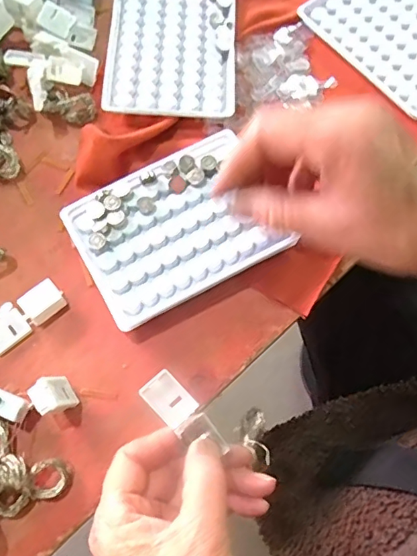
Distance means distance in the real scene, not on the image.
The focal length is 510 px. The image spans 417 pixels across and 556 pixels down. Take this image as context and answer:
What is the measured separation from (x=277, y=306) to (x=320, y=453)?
0.467 ft

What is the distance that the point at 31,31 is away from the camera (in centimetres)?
40.6

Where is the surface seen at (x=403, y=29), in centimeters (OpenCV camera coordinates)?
(14.8, -18.8, 41.2)

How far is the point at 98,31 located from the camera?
1.378 ft

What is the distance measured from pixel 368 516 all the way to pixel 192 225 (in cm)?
20.9

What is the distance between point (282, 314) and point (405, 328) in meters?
0.160

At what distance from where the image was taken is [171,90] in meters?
0.383

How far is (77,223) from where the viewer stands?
331 millimetres

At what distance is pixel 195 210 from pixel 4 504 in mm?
212

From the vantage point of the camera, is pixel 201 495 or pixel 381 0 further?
pixel 381 0

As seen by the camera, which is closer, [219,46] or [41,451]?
[41,451]

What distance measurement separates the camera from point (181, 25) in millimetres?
412

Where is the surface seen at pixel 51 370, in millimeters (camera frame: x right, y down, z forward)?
(-99, 58, 311)

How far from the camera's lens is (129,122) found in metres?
0.379

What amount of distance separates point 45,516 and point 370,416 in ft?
0.824

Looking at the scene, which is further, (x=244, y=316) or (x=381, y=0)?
(x=381, y=0)

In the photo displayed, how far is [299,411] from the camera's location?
2.591 feet

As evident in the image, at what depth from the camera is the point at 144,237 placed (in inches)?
13.03

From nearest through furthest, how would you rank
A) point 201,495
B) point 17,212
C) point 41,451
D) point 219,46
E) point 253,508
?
point 201,495, point 253,508, point 41,451, point 17,212, point 219,46

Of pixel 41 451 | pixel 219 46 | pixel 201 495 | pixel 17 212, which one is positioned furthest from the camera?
pixel 219 46

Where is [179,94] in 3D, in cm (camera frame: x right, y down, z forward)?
(-2.2, -13.3, 38.2)

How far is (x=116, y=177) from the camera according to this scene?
35.9 cm

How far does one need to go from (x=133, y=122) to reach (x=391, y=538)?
1.038ft
